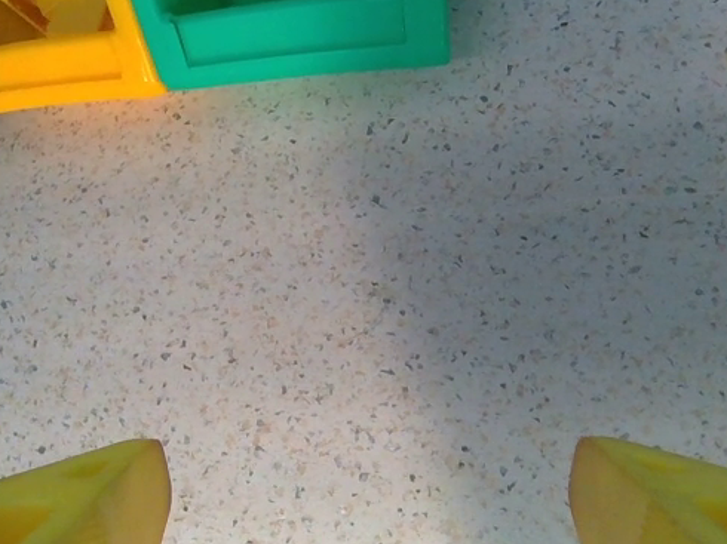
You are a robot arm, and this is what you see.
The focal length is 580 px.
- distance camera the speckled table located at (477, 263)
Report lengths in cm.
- 21.7 centimetres
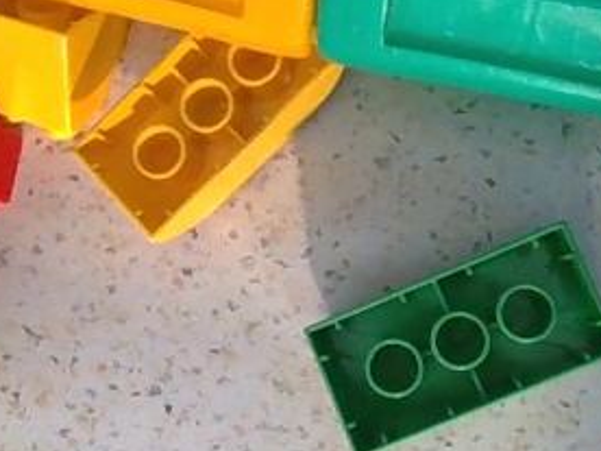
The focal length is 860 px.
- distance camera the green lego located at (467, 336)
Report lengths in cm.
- 19.4 centimetres
